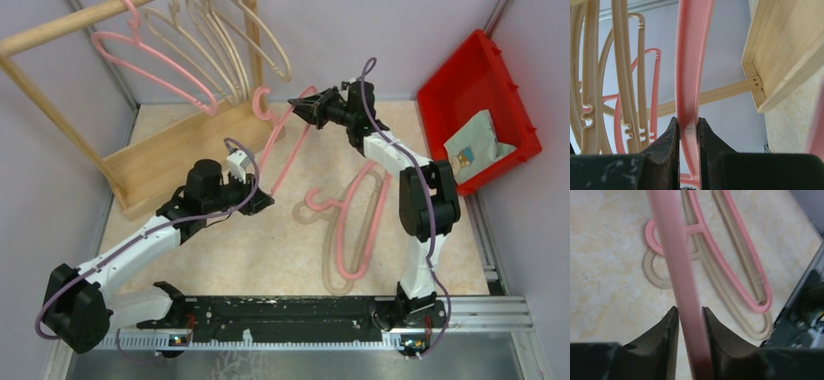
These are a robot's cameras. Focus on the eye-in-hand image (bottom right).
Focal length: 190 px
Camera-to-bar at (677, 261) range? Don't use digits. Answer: One hundred nine millimetres.
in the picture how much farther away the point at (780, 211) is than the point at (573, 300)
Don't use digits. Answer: Two hundred eighty-five millimetres.
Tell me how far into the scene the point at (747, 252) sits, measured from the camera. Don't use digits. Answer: Four hundred twenty-two millimetres.
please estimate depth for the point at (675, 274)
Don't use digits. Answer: One hundred ten millimetres.
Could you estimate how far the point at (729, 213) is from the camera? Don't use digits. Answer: Four hundred twenty-eight millimetres.
